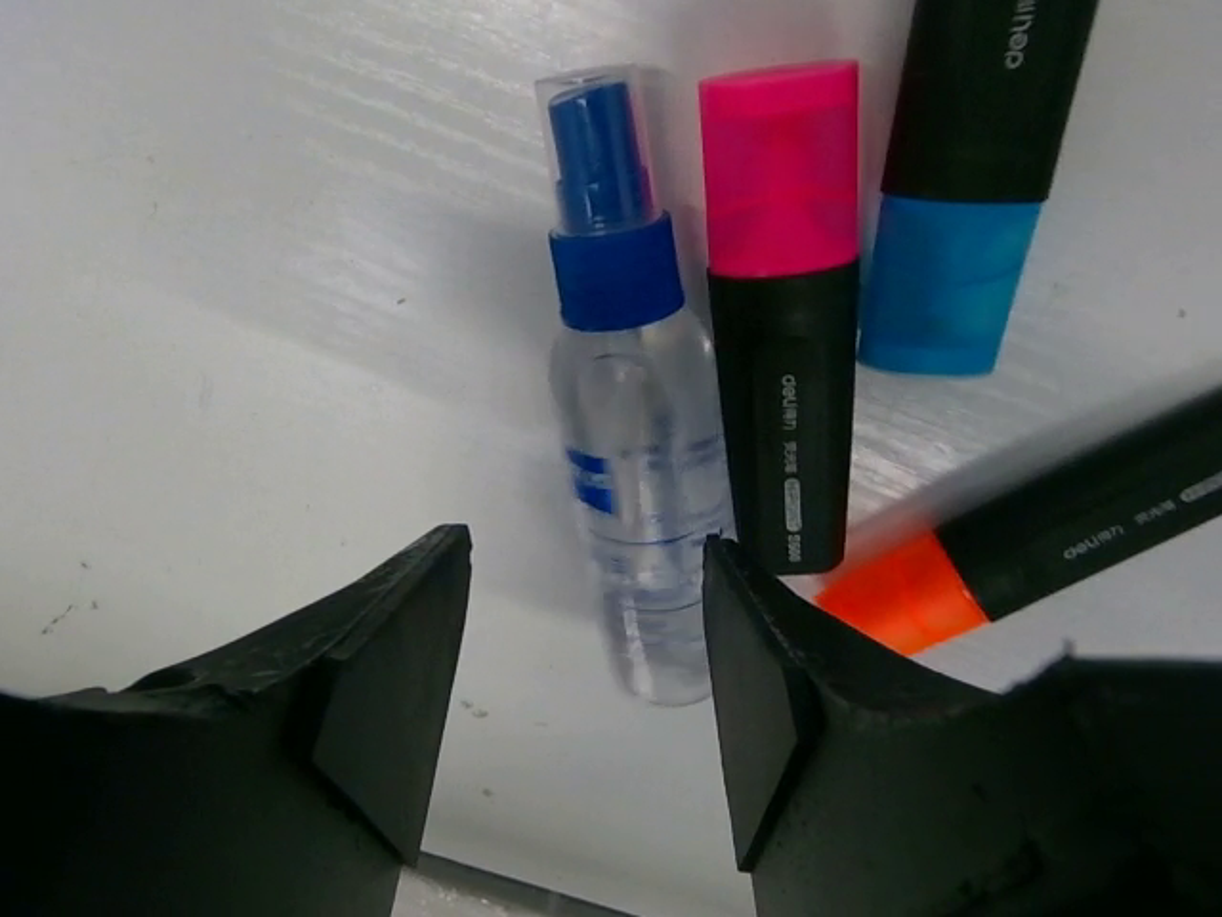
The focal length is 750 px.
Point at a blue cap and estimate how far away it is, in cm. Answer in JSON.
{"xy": [948, 262], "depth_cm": 13.0}
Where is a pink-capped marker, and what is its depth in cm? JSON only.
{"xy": [778, 125], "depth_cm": 12.2}
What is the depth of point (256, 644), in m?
0.087
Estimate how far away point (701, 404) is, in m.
0.143
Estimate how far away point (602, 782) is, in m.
0.236
